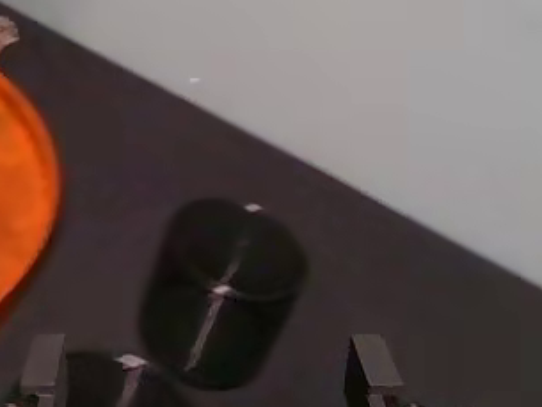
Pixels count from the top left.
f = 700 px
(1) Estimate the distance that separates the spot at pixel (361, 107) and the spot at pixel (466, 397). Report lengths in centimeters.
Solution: 20.7cm.
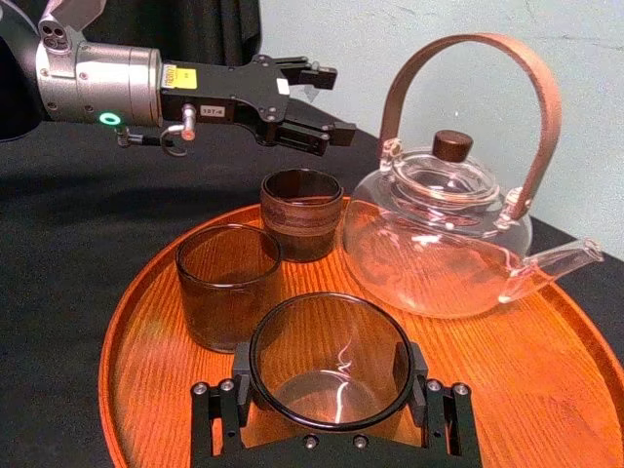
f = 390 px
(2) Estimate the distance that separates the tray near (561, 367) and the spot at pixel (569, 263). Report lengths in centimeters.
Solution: 7.3cm.
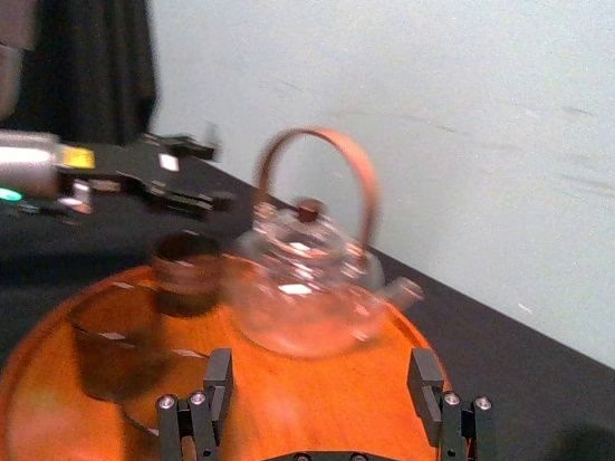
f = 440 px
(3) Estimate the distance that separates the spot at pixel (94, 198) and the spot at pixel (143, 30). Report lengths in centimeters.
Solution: 46.7cm.
